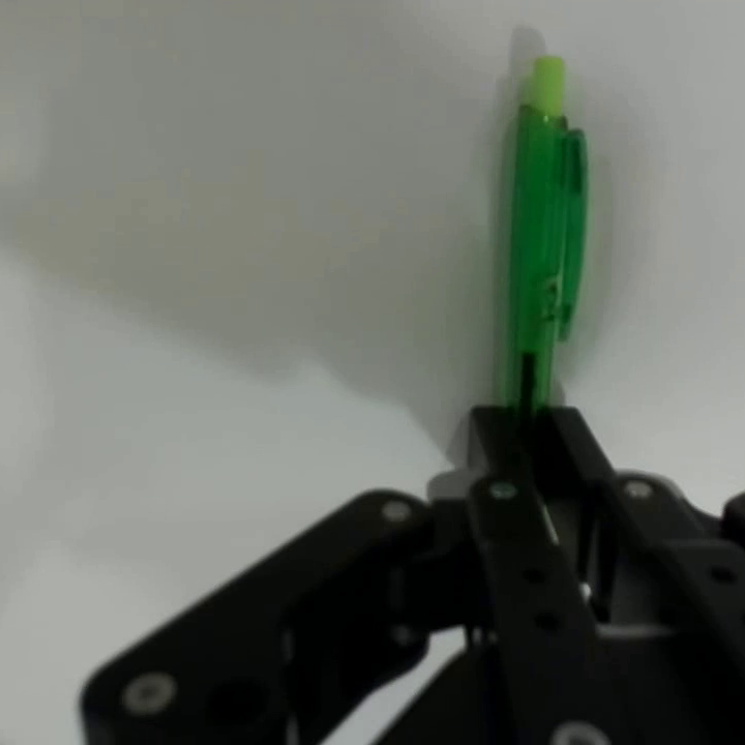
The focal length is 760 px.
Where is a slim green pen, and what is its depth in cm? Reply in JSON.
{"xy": [540, 227], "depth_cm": 15.1}
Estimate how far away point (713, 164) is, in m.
0.16
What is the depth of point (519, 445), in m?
0.15
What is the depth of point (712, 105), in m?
0.16
